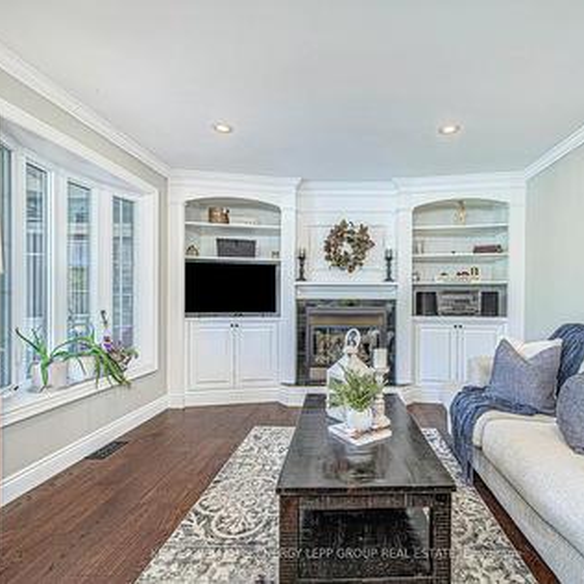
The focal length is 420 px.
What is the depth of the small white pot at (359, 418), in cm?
211.1
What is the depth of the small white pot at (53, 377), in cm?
292.4
